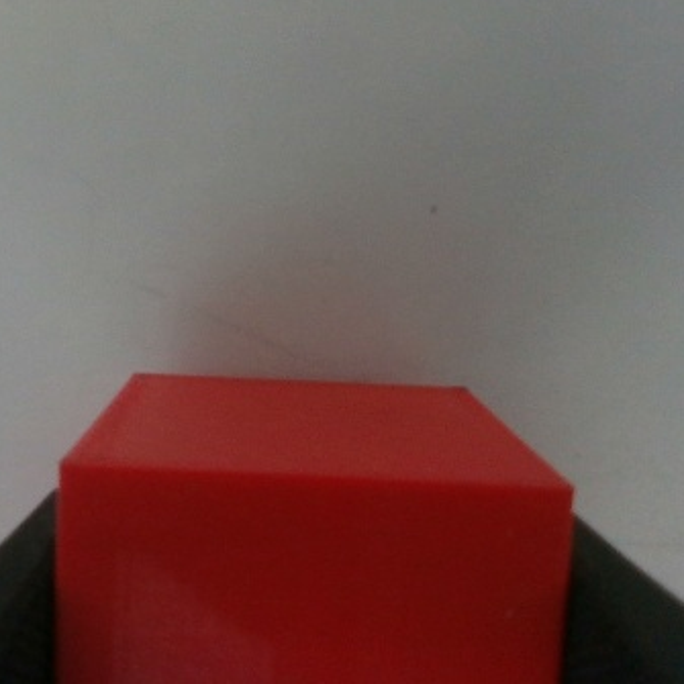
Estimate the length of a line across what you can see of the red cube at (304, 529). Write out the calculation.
Real size: about 5.2 cm
Edge pixels: (58, 529), (570, 529)
Size in pixels = 570 - 58 = 512 px
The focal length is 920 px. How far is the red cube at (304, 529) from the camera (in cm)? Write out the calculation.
Distance = focal length * real size / size in pixels = 920 * 5.2 / 512 = 9.3 cm
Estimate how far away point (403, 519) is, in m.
0.091
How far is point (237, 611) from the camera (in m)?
0.091
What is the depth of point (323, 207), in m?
0.139
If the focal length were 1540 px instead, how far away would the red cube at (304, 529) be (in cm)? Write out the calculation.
Distance = focal length * real size / size in pixels = 1540 * 5.2 / 512 = 15.6 cm
